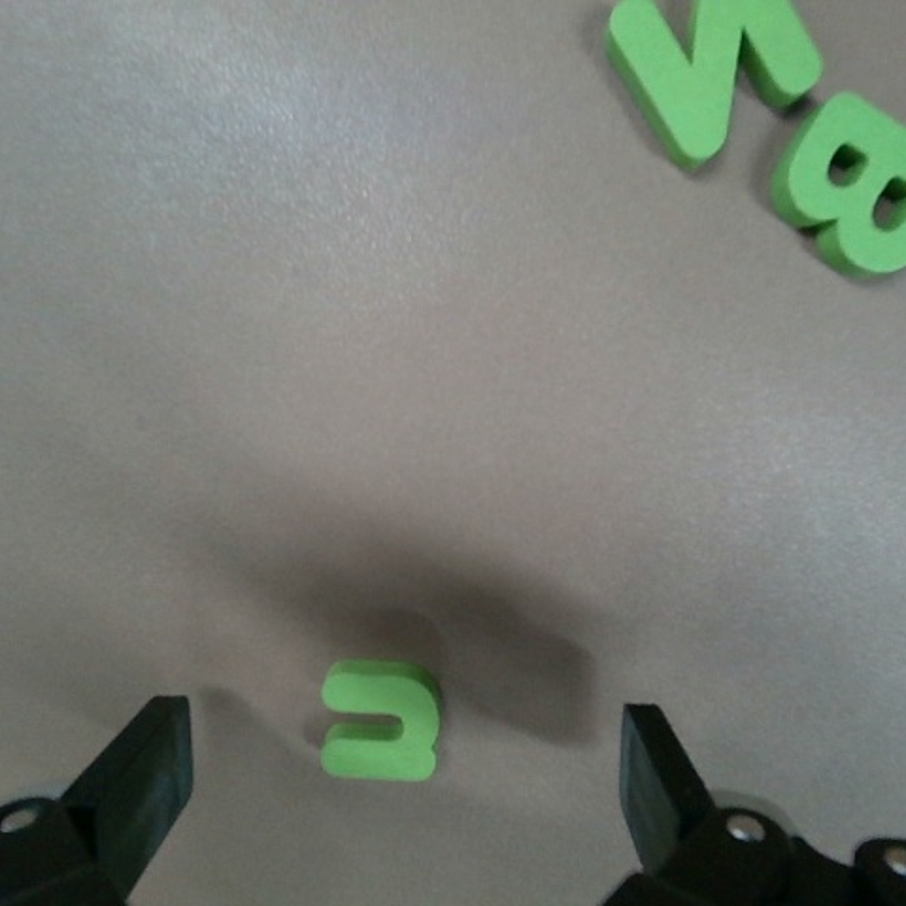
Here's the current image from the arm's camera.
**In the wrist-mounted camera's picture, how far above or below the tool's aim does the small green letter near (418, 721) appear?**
up by 1 cm

